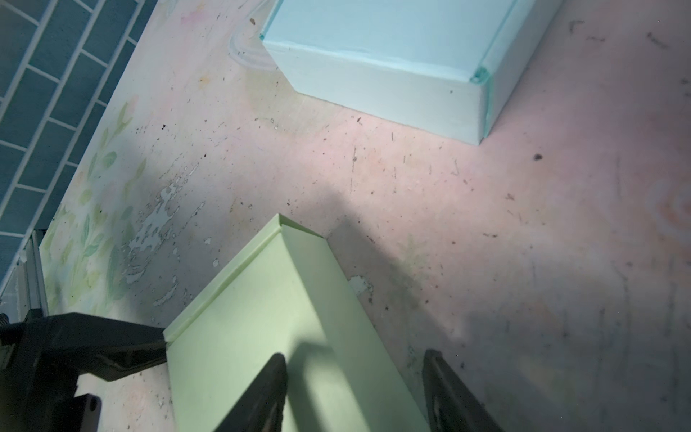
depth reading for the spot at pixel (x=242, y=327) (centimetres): 11
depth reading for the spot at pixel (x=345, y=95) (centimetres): 16
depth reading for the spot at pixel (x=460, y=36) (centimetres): 10
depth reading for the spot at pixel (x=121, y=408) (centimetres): 22
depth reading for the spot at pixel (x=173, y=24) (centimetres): 36
